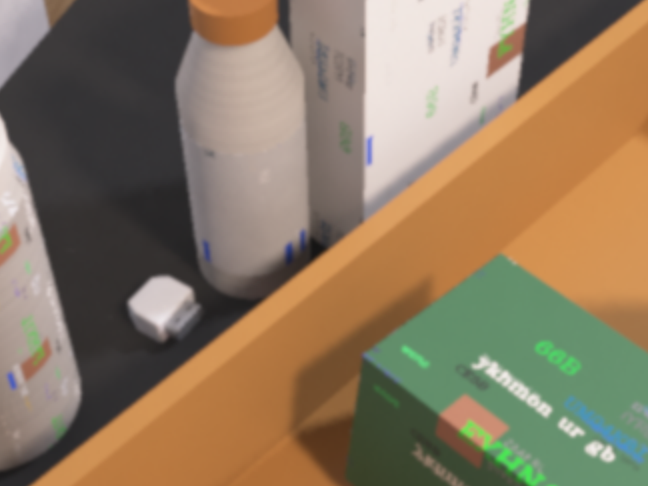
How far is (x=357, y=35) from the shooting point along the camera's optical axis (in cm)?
47.1

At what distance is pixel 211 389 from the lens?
0.449m

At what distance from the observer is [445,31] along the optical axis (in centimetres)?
50.3

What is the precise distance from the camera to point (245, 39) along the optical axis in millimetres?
465

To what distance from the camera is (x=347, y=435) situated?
0.512m

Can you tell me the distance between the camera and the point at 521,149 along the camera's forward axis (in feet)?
1.732

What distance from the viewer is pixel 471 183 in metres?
0.511

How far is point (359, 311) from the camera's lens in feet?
1.640

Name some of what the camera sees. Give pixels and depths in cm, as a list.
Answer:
- plug (165, 309): 54.0 cm

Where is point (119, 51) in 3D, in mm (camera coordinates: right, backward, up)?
(-98, -658, 92)
